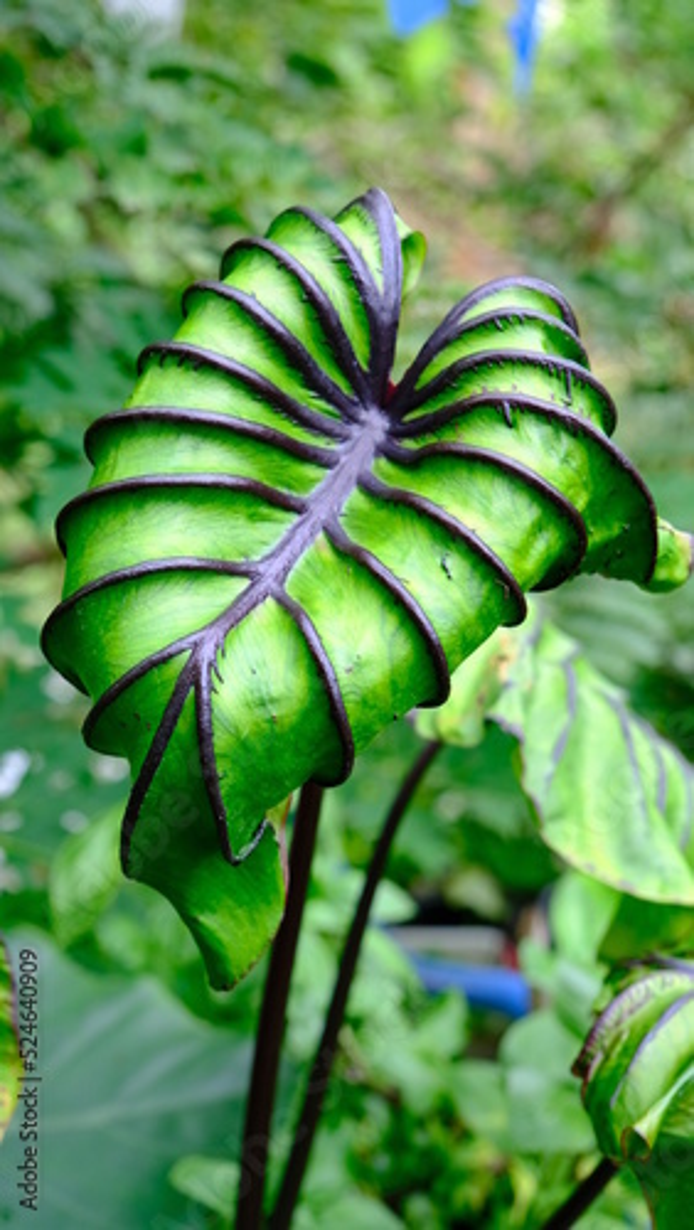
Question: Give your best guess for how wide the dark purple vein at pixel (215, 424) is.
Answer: A grasp on the dark purple vein at pixel (215, 424) requires a jaw opening of about 0.5 cm.

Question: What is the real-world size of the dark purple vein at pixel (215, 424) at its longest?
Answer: The estimate for the length of the dark purple vein at pixel (215, 424) is 8.5 cm.

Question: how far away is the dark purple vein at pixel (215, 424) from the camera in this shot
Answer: Along the camera's viewing axis, the dark purple vein at pixel (215, 424) is 58.1 cm out.

